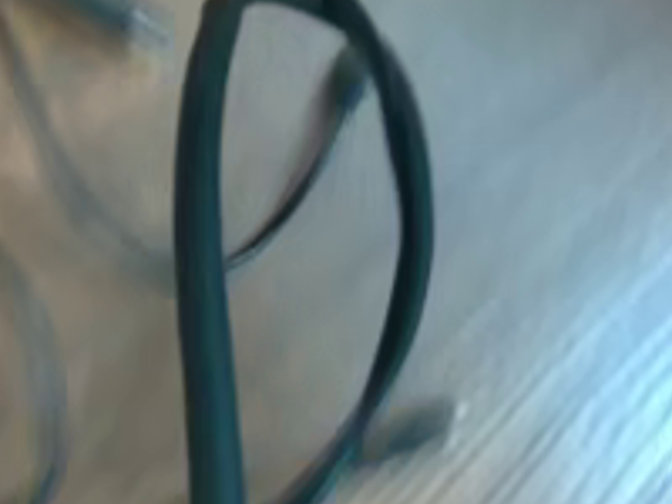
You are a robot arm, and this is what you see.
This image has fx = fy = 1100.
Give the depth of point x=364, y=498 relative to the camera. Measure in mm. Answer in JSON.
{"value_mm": 323}

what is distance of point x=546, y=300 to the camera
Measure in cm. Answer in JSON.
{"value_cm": 35.4}

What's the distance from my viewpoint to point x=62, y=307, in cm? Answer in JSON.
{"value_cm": 29.3}

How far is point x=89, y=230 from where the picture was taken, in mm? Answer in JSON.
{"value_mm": 298}

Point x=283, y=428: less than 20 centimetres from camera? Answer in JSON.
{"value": false}

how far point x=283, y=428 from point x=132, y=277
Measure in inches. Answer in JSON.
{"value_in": 2.4}

